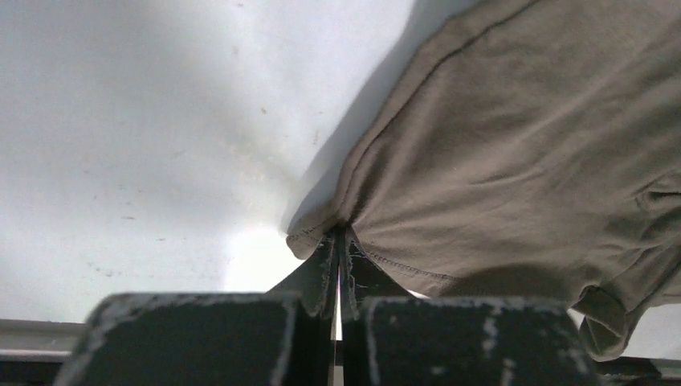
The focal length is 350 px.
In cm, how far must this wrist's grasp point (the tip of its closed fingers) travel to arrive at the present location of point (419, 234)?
3.6

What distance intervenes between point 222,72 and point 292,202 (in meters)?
0.056

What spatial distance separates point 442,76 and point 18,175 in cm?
14.1

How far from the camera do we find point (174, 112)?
0.105 meters

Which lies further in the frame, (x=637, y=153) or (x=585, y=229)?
(x=585, y=229)

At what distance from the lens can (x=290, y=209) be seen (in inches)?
5.49

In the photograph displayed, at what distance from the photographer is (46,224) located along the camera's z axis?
12.7 cm

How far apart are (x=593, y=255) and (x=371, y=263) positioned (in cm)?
14.7

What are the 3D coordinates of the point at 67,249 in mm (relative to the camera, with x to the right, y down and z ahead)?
(-111, 23, 137)

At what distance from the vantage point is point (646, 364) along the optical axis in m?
0.376

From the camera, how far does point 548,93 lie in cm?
11.4

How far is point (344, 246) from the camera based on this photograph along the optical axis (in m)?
0.119

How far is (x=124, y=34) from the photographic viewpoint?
8.9cm

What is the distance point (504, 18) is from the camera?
3.91 inches

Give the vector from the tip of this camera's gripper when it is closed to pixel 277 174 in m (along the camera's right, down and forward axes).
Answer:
(-0.022, -0.026, -0.023)

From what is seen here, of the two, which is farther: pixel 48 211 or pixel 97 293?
pixel 97 293

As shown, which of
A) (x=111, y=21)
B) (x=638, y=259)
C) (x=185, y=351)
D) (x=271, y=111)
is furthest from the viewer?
(x=638, y=259)

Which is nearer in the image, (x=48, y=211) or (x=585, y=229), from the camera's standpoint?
(x=48, y=211)

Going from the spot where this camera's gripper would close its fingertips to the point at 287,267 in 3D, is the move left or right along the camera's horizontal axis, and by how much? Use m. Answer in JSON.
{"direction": "left", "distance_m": 0.025}

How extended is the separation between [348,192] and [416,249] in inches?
1.97

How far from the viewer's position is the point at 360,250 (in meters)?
0.113

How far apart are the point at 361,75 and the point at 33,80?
0.091 metres

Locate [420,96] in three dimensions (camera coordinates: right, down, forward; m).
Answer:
(0.025, -0.031, 0.112)

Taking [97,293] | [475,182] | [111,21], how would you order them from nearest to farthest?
1. [111,21]
2. [475,182]
3. [97,293]

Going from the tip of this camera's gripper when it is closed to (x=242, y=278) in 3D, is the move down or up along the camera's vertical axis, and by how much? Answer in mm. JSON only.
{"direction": "down", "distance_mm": 22}

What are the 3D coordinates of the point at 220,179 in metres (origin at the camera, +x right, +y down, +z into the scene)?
(-0.044, -0.005, 0.124)

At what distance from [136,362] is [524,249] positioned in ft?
0.581
